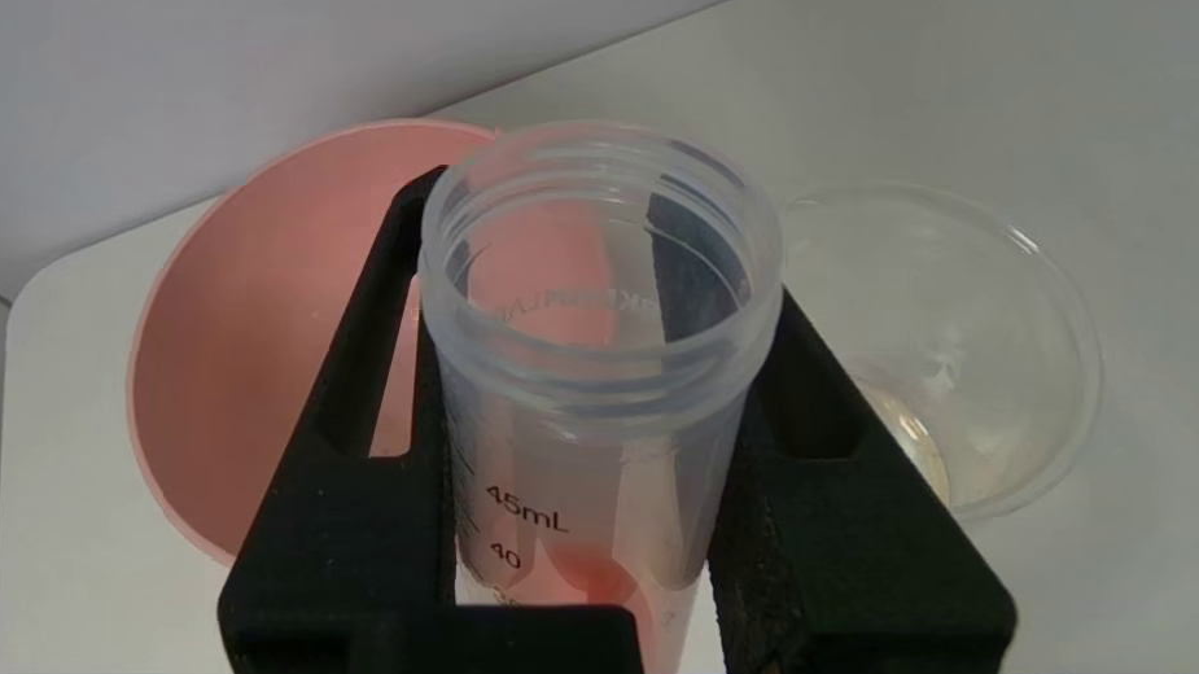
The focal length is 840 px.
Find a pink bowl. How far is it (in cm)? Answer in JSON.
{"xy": [256, 280], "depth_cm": 29.7}
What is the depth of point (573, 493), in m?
0.079
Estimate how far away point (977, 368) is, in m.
0.276
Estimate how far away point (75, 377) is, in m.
0.352
